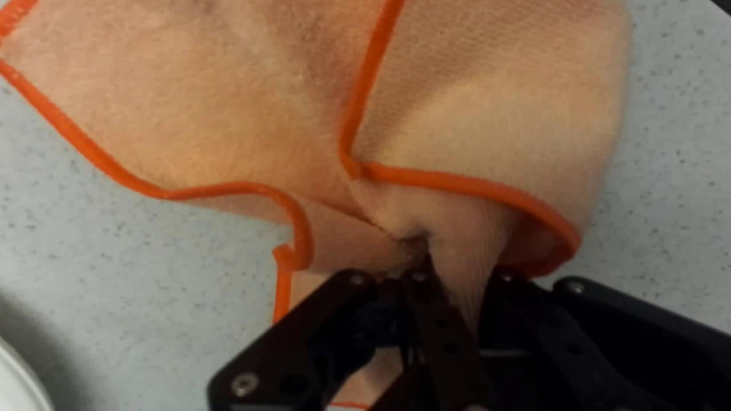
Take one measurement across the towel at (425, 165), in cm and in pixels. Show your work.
True size ≈ 17.9 cm
Edges: (95, 165), (606, 165)
Size in the image = 606 − 95 = 511 px
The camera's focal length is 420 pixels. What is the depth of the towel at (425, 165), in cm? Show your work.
Depth = focal length × true size / size in the image = 420 × 17.9 / 511 = 14.7 cm
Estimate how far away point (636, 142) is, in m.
0.155
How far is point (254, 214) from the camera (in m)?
0.155
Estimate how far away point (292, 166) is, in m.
0.145
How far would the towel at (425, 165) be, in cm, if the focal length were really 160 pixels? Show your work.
Depth = focal length × true size / size in the image = 160 × 17.9 / 511 = 5.6 cm
